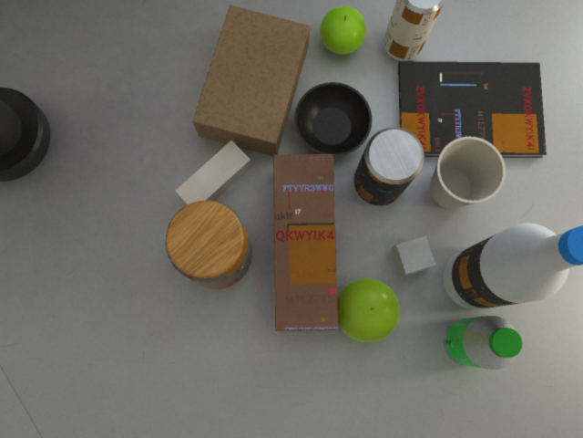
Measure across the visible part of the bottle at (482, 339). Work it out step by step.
Real span ≈ 5.4 cm
Opposite edges: (482, 317), (482, 368)
Span in the image = 368 - 317 = 51 px
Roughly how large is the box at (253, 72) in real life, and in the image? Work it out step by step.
Real span ≈ 16.6 cm
Opposite edges: (233, 141), (270, 15)
Span in the image = sqrt((270 - 233)^2 + (141 - 15)^2) = 131 px
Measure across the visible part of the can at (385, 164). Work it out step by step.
Real span ≈ 6.1 cm
Opposite edges: (365, 149), (409, 183)
Span in the image = sqrt((409 - 365)^2 + (183 - 149)^2) = 56 px
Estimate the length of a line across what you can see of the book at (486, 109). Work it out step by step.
Real span ≈ 18.8 cm
Opposite edges: (399, 108), (542, 110)
Span in the image = sqrt((542 - 399)^2 + (110 - 108)^2) = 143 px
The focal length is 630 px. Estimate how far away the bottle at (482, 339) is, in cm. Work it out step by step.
Distance from the camera = focal length * real span / span in the image = 630 * 5.4 / 51 = 66.7 cm
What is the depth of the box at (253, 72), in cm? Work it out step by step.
Distance from the camera = focal length * real span / span in the image = 630 * 16.6 / 131 = 79.8 cm
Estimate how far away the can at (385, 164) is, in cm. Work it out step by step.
Distance from the camera = focal length * real span / span in the image = 630 * 6.1 / 56 = 68.6 cm
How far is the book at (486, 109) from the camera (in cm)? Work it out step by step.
Distance from the camera = focal length * real span / span in the image = 630 * 18.8 / 143 = 82.8 cm
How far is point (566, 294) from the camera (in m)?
0.789
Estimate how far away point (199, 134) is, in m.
0.812
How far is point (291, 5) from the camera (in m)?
0.859
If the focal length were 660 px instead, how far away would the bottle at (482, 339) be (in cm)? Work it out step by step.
Distance from the camera = focal length * real span / span in the image = 660 * 5.4 / 51 = 69.9 cm
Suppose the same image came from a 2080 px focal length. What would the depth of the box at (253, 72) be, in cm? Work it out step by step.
Distance from the camera = focal length * real span / span in the image = 2080 * 16.6 / 131 = 263.6 cm
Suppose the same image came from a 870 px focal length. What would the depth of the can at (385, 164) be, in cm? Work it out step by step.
Distance from the camera = focal length * real span / span in the image = 870 * 6.1 / 56 = 94.8 cm
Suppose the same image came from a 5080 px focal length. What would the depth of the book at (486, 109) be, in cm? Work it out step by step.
Distance from the camera = focal length * real span / span in the image = 5080 * 18.8 / 143 = 667.9 cm
